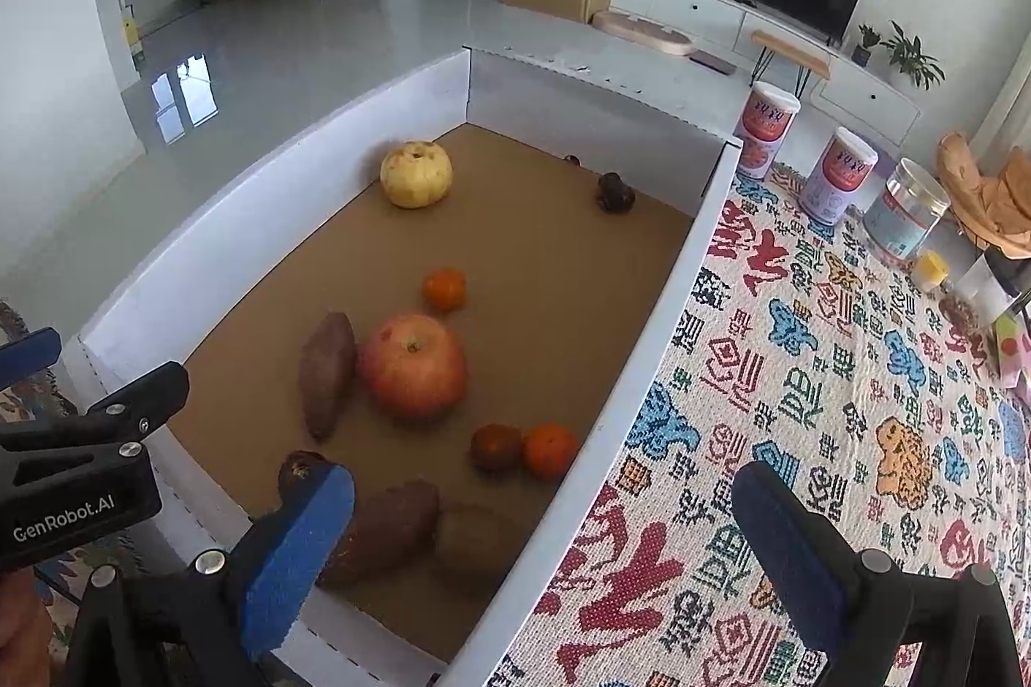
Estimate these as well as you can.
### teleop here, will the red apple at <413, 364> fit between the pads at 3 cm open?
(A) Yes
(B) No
(B) No

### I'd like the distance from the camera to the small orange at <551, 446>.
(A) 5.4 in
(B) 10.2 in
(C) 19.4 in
(B) 10.2 in

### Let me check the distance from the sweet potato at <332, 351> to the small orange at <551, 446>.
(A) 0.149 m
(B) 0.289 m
(A) 0.149 m

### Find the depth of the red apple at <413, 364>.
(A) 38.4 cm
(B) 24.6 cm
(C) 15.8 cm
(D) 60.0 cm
(B) 24.6 cm

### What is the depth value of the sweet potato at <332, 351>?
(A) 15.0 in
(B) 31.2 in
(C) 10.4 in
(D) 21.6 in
(C) 10.4 in

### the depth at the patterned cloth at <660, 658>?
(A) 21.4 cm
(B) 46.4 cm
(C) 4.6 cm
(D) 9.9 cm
(A) 21.4 cm

